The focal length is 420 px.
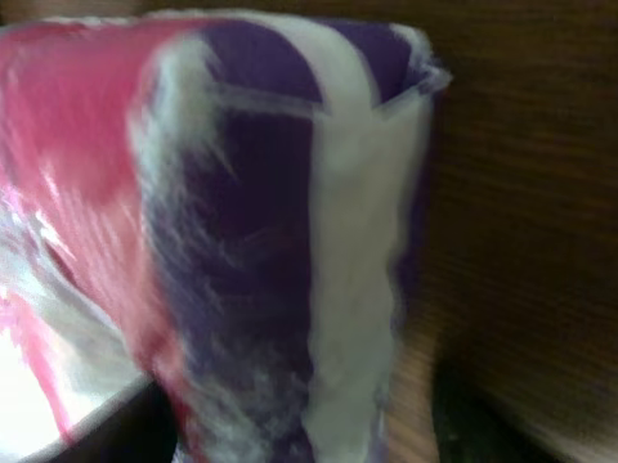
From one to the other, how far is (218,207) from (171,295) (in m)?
0.017

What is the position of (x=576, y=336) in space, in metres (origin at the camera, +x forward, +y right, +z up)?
(0.078, 0.050, -0.020)

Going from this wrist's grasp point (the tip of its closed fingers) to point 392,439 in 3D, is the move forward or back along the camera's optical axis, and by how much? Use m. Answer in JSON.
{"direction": "forward", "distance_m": 0.019}

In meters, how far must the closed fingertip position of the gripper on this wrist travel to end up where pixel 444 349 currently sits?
0.034

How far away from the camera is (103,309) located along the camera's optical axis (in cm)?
7.8

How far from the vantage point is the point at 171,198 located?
0.196 feet

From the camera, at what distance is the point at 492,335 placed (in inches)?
3.48

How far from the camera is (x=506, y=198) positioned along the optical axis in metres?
0.079

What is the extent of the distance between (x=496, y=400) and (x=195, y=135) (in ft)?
0.275

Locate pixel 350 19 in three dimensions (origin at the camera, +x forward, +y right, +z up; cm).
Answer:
(8.9, 0.9, 4.5)

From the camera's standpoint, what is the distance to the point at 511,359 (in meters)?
0.087

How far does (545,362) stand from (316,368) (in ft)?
0.153

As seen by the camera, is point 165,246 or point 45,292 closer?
point 165,246

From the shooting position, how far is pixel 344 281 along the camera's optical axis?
72 millimetres

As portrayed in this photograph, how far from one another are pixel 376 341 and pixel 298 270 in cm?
2.8

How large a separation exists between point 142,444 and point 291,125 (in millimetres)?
55

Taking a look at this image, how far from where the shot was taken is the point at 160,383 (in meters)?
0.075

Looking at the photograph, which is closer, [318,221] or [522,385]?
[318,221]

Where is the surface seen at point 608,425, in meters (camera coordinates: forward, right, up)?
(0.079, 0.057, -0.037)

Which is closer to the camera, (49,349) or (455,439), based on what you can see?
(455,439)

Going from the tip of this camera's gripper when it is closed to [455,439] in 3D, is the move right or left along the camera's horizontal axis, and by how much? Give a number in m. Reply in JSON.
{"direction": "right", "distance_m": 0.027}

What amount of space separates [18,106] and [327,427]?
85 millimetres

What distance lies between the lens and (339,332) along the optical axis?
0.075 m

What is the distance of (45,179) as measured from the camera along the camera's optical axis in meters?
0.075

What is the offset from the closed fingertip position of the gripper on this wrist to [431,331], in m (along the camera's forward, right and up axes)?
(0.003, 0.030, 0.011)
